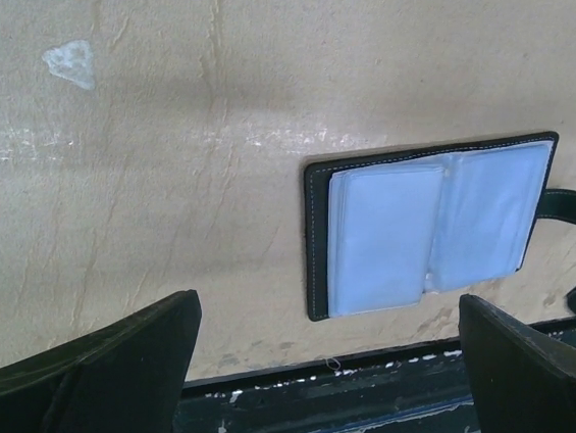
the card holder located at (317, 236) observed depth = 23.3 cm
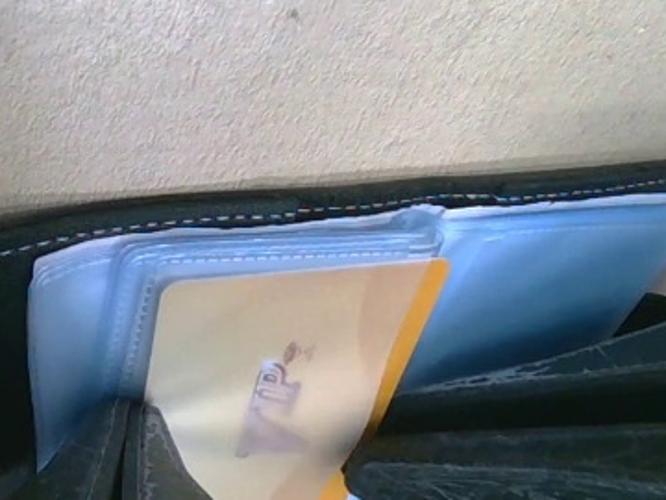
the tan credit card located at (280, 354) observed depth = 15.0 cm
